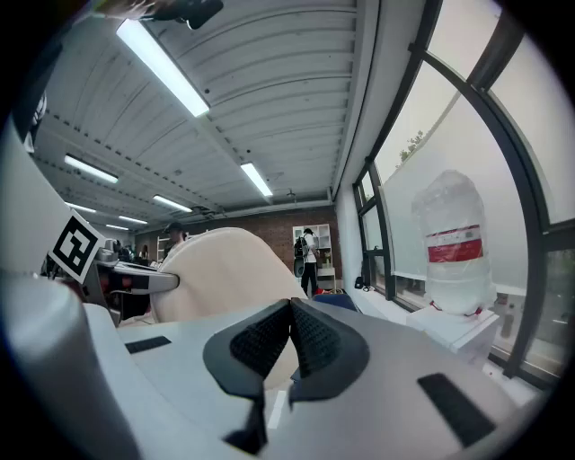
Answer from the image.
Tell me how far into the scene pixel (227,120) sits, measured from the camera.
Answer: about 61.3 in
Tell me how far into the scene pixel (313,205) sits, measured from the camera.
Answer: about 165.8 in
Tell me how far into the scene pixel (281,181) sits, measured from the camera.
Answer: about 136.4 in
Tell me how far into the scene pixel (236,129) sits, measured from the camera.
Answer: about 68.7 in
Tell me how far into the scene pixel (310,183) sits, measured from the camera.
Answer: about 143.1 in
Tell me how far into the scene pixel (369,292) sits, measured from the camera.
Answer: about 84.5 in
